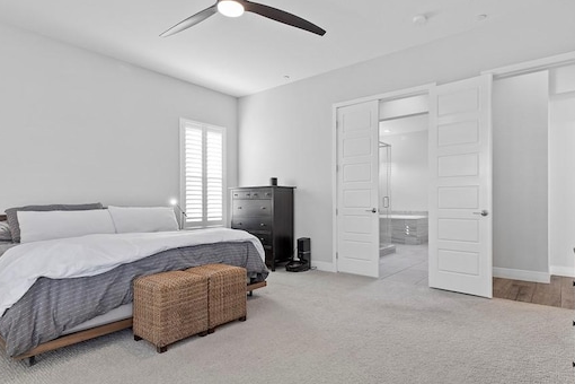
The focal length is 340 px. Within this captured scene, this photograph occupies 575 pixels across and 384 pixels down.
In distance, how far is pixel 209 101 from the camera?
234 inches

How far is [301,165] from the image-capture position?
547cm

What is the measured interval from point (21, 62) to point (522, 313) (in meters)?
5.86

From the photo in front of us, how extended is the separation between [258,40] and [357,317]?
3.30m

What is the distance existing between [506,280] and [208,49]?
4876 mm

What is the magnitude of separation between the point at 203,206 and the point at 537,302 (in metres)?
4.75

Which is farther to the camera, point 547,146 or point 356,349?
point 547,146

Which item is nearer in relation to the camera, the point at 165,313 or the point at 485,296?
the point at 165,313

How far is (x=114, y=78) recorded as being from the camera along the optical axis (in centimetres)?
472

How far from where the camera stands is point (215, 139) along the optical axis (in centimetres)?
603

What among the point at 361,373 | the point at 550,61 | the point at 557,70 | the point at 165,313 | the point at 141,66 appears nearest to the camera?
the point at 361,373

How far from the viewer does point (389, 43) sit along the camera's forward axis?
4.19 meters

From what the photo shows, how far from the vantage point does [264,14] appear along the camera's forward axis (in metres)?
2.81

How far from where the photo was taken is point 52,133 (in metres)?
4.17

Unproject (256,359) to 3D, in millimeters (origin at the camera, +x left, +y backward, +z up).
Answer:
(207, -2291, -1141)

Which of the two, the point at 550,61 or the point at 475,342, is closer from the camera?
the point at 475,342

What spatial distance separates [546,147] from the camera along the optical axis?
4147 millimetres

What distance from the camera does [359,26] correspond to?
3.79 m

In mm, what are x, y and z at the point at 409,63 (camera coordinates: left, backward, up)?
(-1583, -4335, 1645)

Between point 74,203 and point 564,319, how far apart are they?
211 inches

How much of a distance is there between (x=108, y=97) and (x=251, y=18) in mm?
2309

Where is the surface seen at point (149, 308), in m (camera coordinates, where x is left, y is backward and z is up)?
(1.01, -2.52, -0.86)

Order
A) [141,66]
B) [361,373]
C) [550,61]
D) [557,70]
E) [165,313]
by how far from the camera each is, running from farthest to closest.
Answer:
1. [141,66]
2. [557,70]
3. [550,61]
4. [165,313]
5. [361,373]
